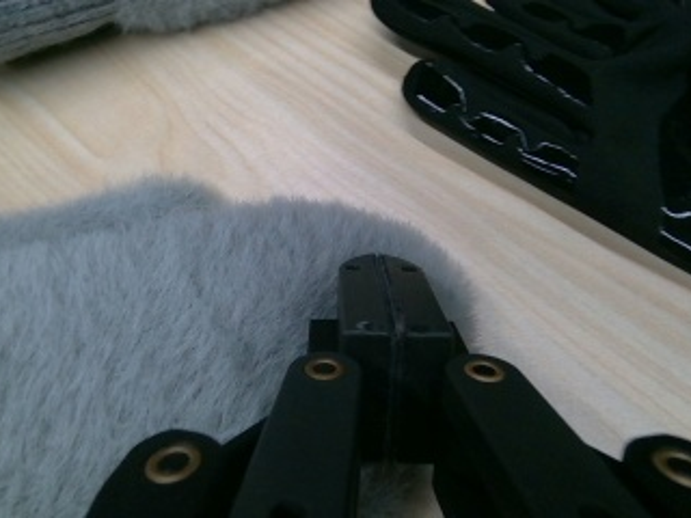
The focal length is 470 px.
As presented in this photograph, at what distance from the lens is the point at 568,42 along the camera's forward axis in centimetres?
13.7

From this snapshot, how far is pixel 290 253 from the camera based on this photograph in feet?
0.36

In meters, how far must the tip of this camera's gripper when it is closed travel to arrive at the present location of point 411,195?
0.04

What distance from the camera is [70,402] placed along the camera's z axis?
0.09m

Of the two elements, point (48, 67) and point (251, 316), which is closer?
point (251, 316)

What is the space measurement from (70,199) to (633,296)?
0.531ft

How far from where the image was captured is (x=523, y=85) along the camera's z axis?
0.432 feet

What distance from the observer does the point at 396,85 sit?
15.2cm

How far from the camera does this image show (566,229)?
0.433ft

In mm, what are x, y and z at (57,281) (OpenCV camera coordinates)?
(-66, 5, 105)

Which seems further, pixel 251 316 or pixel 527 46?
pixel 527 46

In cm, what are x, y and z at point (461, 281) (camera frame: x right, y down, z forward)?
(3.1, 0.6, 12.6)

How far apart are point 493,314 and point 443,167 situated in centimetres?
4.6

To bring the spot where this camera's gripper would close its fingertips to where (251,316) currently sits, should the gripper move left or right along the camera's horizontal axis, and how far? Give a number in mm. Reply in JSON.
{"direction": "left", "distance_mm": 25}

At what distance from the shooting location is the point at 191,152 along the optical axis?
0.14m

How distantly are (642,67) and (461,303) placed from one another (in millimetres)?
86

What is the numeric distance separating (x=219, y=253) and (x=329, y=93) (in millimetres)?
72

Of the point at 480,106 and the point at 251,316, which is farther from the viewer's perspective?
the point at 480,106

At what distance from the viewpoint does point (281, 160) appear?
0.14m

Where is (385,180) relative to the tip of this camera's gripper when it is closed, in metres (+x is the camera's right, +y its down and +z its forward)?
(0.007, -0.030, 0.027)

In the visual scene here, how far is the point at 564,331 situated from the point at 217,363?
8.6cm

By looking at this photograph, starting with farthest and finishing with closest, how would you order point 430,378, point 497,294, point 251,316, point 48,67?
point 48,67 → point 497,294 → point 251,316 → point 430,378

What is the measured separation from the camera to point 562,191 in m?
0.13

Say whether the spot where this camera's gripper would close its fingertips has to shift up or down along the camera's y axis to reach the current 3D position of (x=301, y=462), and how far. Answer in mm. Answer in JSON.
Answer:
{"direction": "down", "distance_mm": 17}

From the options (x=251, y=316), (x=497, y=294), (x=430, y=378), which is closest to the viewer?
(x=430, y=378)

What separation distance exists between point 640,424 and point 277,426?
3.79 inches

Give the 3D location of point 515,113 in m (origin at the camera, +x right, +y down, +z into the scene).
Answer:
(0.047, -0.040, 0.131)
